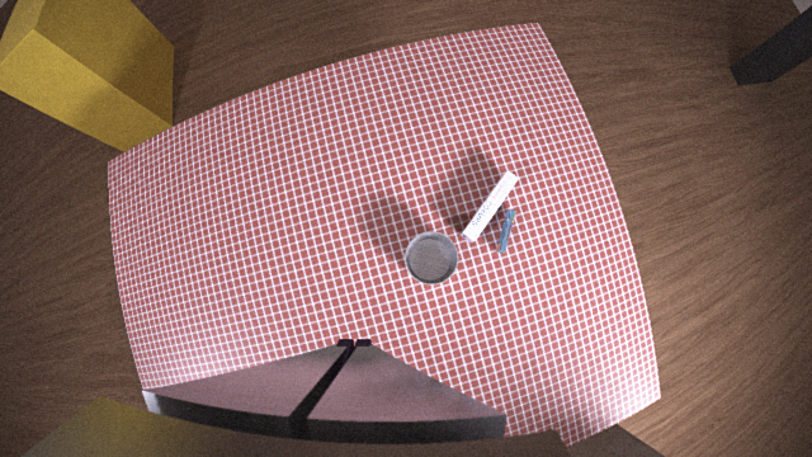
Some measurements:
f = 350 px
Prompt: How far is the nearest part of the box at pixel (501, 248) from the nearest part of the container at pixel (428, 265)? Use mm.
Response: 61

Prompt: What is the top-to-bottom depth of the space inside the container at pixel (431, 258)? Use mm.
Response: 42

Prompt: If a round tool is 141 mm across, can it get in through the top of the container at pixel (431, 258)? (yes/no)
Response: no

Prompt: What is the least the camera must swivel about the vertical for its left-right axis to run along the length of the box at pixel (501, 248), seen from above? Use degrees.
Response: 72

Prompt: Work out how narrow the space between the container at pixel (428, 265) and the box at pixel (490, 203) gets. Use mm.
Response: 20

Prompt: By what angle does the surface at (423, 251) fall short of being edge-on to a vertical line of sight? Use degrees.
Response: 90

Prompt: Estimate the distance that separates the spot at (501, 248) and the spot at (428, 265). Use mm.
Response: 104

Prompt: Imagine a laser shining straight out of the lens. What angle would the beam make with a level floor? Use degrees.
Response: 82

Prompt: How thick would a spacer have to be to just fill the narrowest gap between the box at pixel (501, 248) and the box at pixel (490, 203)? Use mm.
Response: 16

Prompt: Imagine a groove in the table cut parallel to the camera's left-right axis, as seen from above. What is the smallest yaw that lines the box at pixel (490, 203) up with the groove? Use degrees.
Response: 53

